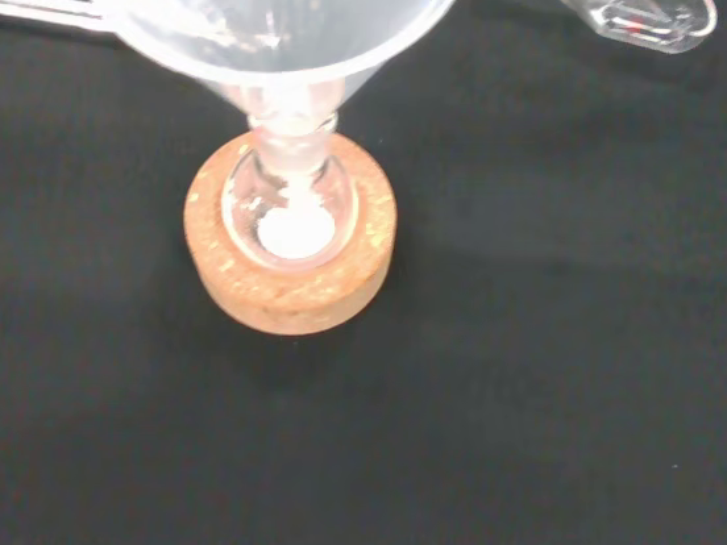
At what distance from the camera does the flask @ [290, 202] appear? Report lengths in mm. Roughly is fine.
280
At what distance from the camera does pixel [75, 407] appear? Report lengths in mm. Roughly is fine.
298
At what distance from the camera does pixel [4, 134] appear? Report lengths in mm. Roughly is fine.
341
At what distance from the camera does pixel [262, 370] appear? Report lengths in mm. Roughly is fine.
307
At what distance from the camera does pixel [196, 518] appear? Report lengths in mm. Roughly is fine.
285
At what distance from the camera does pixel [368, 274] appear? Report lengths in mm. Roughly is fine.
294
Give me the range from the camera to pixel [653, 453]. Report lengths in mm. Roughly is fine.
303
